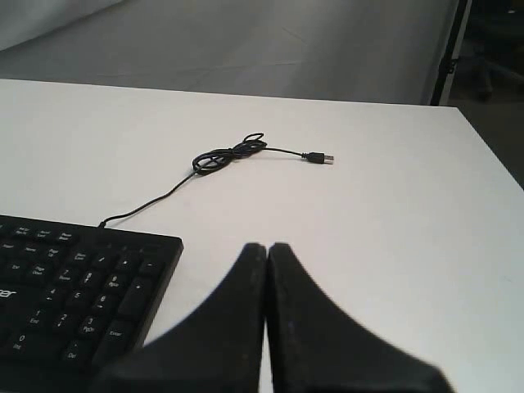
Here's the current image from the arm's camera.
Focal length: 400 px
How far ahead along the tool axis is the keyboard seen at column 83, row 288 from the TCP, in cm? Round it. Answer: Approx. 15 centimetres
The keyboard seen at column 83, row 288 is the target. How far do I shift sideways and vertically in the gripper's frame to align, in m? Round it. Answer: Left 0.13 metres / down 0.10 metres
